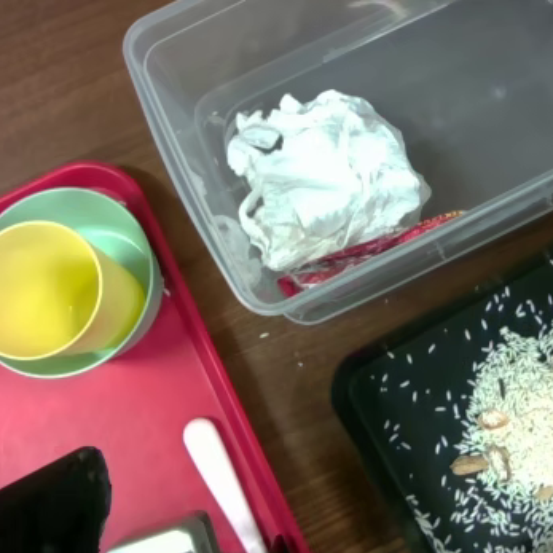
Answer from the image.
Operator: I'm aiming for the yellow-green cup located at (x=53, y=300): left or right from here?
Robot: Left
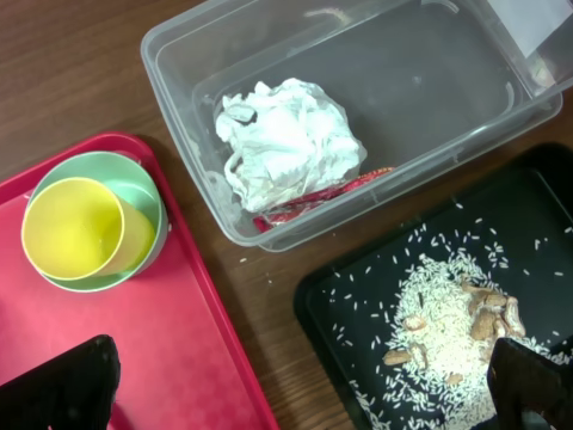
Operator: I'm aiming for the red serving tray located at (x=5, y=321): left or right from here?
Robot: Left
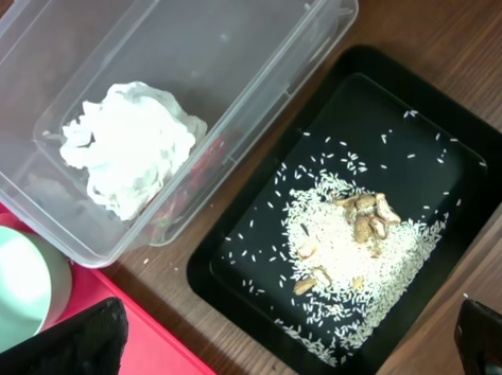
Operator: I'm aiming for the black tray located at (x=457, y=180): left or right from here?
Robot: Right
